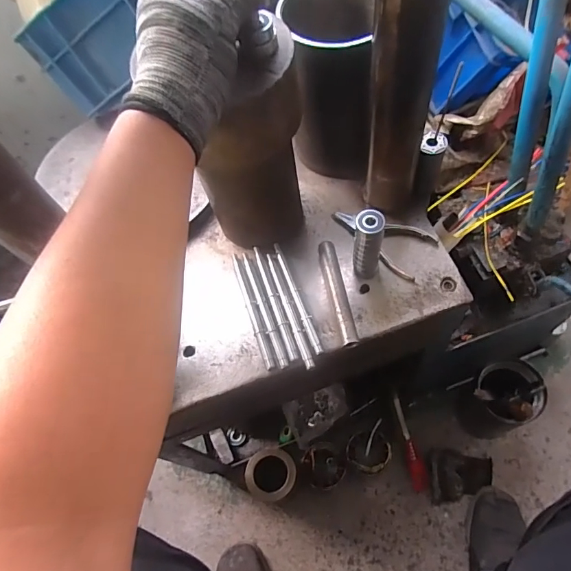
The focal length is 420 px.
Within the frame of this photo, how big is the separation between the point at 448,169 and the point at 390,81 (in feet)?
1.028

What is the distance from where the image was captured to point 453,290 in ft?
1.624

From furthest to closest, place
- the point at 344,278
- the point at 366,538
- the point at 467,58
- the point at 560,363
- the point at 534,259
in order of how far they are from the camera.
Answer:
the point at 560,363, the point at 366,538, the point at 467,58, the point at 534,259, the point at 344,278

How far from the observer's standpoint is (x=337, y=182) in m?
0.607

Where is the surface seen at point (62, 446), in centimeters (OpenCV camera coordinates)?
(-10.1, 7.5, 19.8)

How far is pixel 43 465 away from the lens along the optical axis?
0.629 ft

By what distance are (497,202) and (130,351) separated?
1.829 ft

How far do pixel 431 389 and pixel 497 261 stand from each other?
0.348 meters

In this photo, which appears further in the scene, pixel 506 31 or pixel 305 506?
pixel 305 506

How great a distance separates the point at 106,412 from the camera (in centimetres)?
21.7

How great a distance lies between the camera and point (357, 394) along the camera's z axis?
830 millimetres

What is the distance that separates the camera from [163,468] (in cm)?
84.6

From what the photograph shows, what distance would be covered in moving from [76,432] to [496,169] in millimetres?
718

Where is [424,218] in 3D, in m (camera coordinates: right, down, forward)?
(0.190, -0.087, 0.553)

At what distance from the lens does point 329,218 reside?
570 mm

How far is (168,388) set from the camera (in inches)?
10.25

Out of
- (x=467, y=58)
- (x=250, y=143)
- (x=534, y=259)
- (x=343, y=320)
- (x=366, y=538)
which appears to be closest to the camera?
(x=250, y=143)

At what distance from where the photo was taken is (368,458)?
2.553 ft

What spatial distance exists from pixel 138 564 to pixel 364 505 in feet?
1.667

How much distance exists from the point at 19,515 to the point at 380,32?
428 mm

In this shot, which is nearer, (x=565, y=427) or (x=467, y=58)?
(x=467, y=58)

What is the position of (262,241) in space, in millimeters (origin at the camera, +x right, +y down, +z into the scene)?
(-24, -53, 542)

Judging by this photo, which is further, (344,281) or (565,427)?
(565,427)
